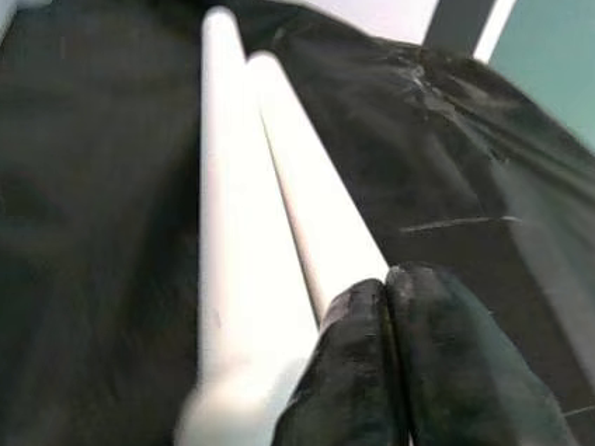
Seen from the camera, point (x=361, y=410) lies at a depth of 6.1 centimetres.
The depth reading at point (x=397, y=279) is 8.6 centimetres.
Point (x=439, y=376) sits 6.4 centimetres from the camera.
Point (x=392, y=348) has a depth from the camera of 7.3 centimetres.
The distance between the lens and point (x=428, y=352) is 6.7 centimetres.
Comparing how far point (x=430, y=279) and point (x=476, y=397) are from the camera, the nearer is point (x=476, y=397).
